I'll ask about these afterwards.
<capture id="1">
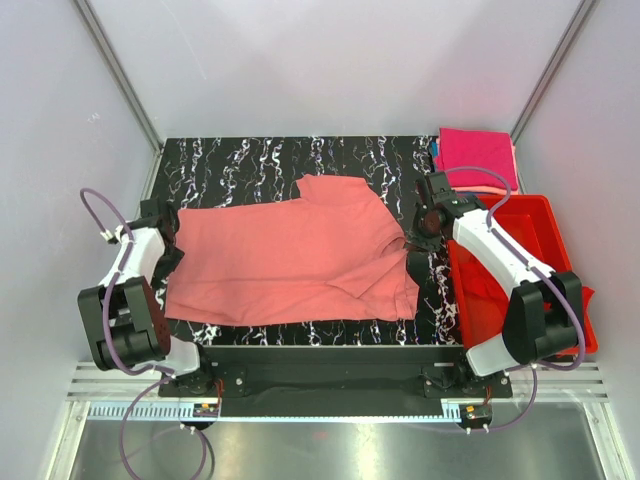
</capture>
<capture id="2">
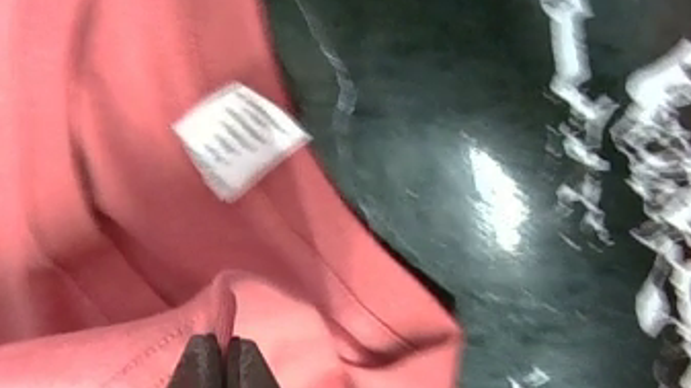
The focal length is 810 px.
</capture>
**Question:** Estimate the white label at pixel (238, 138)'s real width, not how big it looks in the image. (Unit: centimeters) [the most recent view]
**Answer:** ~3.0 cm

